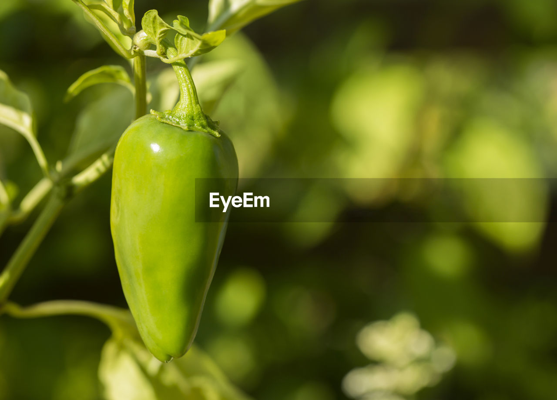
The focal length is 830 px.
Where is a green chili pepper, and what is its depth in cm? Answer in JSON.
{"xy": [168, 217], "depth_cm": 23.8}
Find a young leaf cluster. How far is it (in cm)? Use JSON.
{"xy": [180, 37], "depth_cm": 21.8}
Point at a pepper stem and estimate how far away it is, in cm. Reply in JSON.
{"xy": [186, 103], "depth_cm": 24.0}
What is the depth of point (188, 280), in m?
0.25
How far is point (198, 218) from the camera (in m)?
0.24
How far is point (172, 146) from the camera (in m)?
0.23
